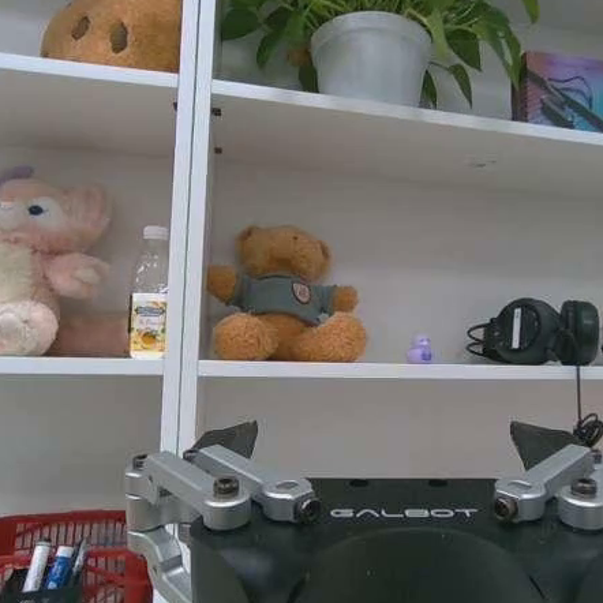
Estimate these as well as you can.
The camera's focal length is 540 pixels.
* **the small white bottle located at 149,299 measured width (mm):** 43
